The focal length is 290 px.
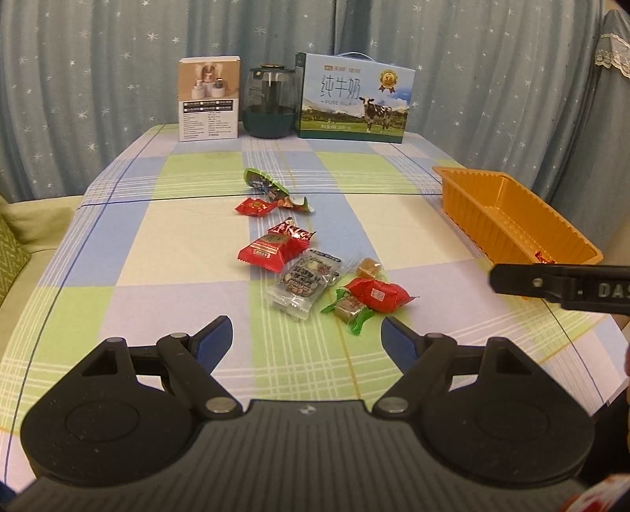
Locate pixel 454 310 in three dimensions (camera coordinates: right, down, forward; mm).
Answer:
(159, 66, 284)

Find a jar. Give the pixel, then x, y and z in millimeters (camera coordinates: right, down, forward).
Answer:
(270, 102), at (-81, -323, 589)

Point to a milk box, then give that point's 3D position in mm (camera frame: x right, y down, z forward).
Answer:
[354,102], at (111, -342, 622)

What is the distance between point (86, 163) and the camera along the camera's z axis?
74.8cm

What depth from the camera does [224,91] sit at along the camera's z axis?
548mm

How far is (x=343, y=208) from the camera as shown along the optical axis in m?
0.420

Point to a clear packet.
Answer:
(305, 282)

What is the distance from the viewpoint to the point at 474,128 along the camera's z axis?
98.8cm

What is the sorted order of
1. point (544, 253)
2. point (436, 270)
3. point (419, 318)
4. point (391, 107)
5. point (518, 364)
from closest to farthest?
point (518, 364) < point (419, 318) < point (436, 270) < point (544, 253) < point (391, 107)

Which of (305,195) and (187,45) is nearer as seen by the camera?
(305,195)

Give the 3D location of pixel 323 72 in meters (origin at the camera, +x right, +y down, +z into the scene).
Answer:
(0.037, -0.391, 0.567)

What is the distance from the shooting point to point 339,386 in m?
0.213

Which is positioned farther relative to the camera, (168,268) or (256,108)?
(256,108)

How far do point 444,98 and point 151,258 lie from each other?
0.999 meters

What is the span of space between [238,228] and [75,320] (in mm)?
223

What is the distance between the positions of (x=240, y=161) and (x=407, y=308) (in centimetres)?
39.2

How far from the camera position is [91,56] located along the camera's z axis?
0.538 meters

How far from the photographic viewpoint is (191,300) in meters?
0.264

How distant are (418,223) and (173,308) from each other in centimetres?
34.4

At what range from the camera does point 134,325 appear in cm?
23.0

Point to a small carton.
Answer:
(208, 98)

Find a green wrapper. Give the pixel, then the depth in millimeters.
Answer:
(264, 182), 405 millimeters

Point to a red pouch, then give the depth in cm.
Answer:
(272, 250), 28.6 cm
